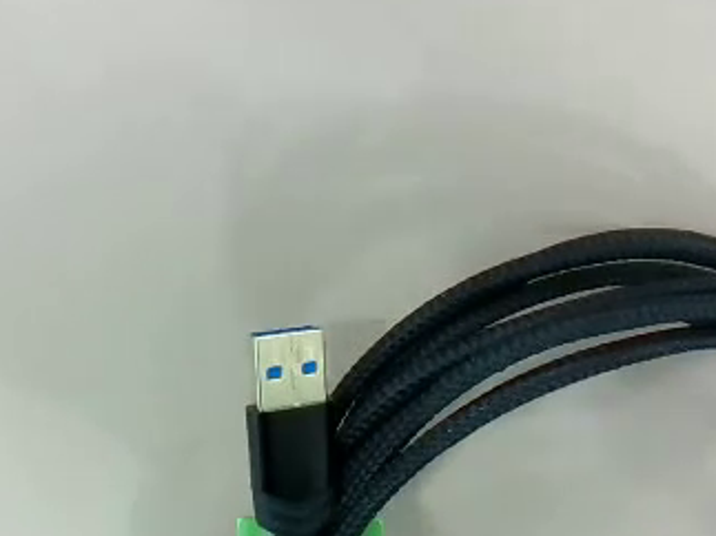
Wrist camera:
What's the camera depth reading for the point at column 338, row 220?
The camera sees the point at column 338, row 220 at a depth of 6.1 inches.
Along the viewing direction, how far away is the point at column 688, row 213?
From the lens, the point at column 688, row 213 is about 6.2 inches away.
Let me know the depth of the point at column 38, row 501.
The camera is separated from the point at column 38, row 501 by 6.5 inches.
Between the point at column 120, row 428 and the point at column 408, row 382, which is further from where the shot was taken?
Looking at the point at column 408, row 382 and the point at column 120, row 428, the one further back is the point at column 120, row 428.
Can you tell how far the point at column 482, row 534 is from the camera?
The distance between the camera and the point at column 482, row 534 comes out to 6.7 inches.
Camera-to-point at column 324, row 78 range?
The distance between the lens and the point at column 324, row 78 is 5.9 inches.
Taking depth into account, what's the distance between the point at column 120, row 428 and the point at column 482, row 534?
In the real scene, the point at column 120, row 428 and the point at column 482, row 534 are separated by 3.3 inches, point to point.
